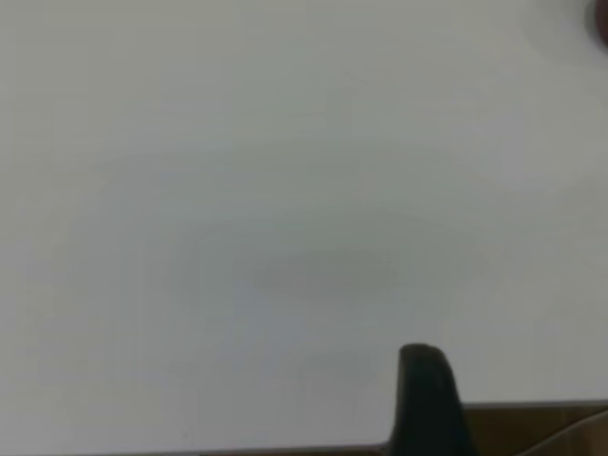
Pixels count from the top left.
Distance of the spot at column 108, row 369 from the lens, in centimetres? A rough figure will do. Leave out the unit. 48
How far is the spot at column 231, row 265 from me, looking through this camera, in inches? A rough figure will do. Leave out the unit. 20
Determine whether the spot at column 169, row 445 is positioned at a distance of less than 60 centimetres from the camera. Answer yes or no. yes
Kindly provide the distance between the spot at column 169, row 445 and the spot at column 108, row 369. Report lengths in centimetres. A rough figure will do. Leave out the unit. 7
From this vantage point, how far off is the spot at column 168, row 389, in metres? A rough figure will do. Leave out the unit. 0.48
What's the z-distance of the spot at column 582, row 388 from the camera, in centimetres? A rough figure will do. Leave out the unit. 47
